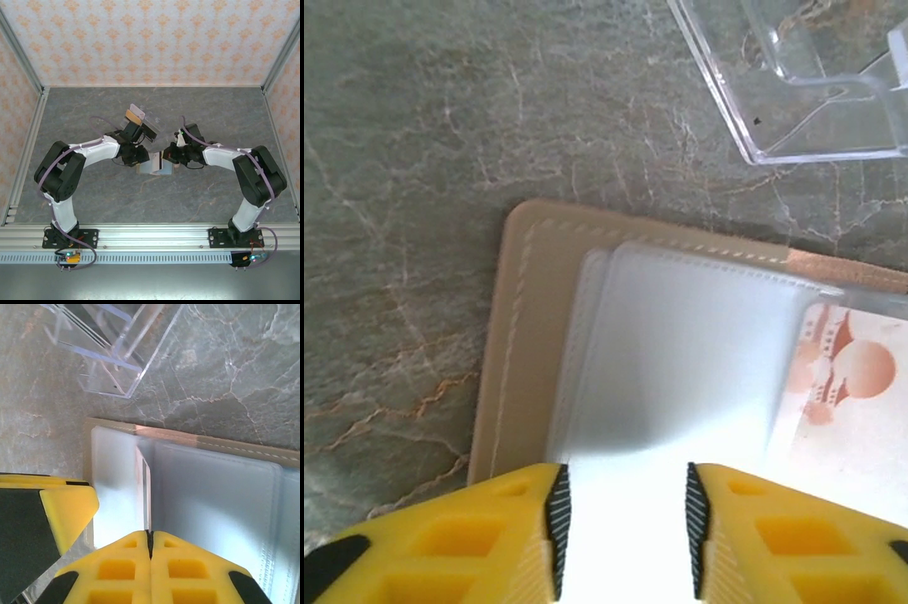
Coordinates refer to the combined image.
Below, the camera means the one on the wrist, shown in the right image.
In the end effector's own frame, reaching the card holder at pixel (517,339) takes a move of 2.0 centimetres to the left, 2.6 centimetres up and 0.9 centimetres forward.
